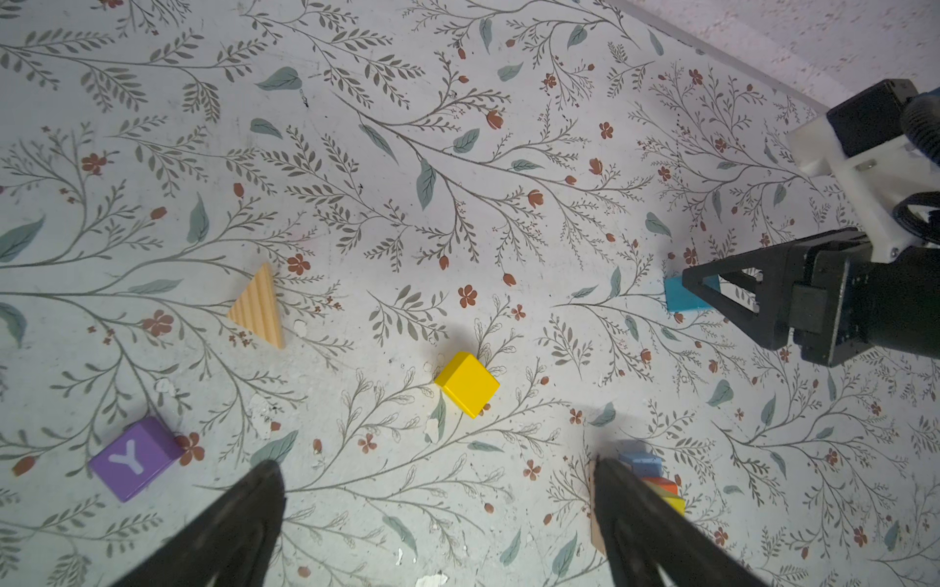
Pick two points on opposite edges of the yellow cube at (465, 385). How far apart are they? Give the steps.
Physical size ≈ 3.1 cm
Opposite edges: (452, 401), (484, 366)
Size in the image = √((484 - 452)² + (401 - 366)²) = 47 px
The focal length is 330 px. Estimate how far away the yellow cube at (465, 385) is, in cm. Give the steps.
Distance from the camera = focal length × physical size / size in the image = 330 × 3.1 / 47 = 21.8 cm
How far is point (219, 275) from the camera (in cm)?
22.4
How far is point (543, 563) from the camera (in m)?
0.250
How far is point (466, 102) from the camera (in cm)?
28.9
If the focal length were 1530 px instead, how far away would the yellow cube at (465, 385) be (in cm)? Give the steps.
Distance from the camera = focal length × physical size / size in the image = 1530 × 3.1 / 47 = 100.9 cm
